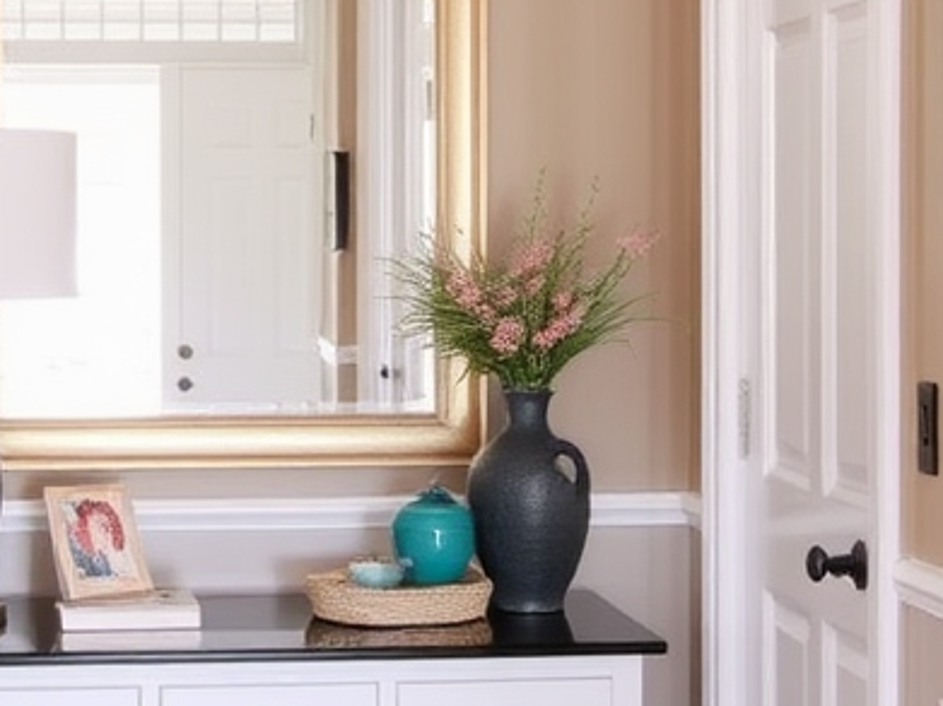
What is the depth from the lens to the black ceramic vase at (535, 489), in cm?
341.8
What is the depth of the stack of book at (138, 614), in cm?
327.1
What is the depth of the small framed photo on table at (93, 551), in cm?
340.0
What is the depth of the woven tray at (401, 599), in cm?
334.4
